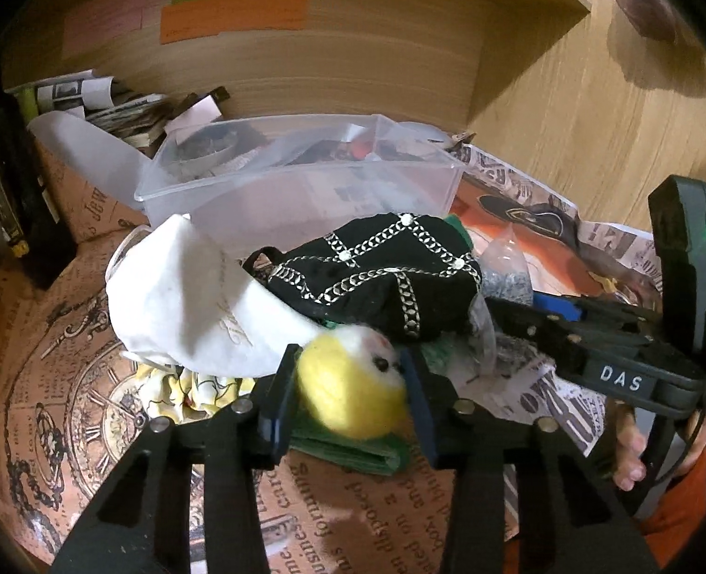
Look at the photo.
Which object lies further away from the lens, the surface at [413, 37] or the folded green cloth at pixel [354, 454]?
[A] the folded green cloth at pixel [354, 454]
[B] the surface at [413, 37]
B
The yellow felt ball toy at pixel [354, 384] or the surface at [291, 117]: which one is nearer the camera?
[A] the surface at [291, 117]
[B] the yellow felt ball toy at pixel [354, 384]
B
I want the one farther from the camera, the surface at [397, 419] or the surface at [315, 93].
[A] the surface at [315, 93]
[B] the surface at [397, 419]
A
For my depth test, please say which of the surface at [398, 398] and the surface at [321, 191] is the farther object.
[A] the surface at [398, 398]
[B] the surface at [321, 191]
B
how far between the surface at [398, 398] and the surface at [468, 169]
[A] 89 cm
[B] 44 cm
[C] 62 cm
B
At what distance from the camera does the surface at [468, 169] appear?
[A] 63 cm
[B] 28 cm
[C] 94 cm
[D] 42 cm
D
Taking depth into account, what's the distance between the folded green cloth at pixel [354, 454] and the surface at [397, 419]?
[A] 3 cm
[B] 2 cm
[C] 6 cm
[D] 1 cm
A
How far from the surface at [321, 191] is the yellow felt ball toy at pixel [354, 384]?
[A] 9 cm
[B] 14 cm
B
